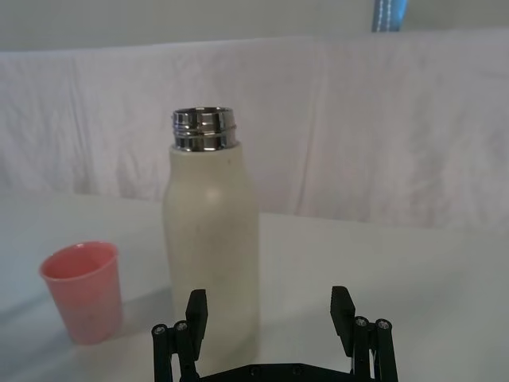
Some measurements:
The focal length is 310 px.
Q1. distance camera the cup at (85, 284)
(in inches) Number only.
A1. 10.9

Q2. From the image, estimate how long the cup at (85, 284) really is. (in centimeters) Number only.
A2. 9.9

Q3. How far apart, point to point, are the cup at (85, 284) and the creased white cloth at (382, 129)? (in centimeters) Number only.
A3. 49.7

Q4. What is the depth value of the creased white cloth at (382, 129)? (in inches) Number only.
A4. 21.4

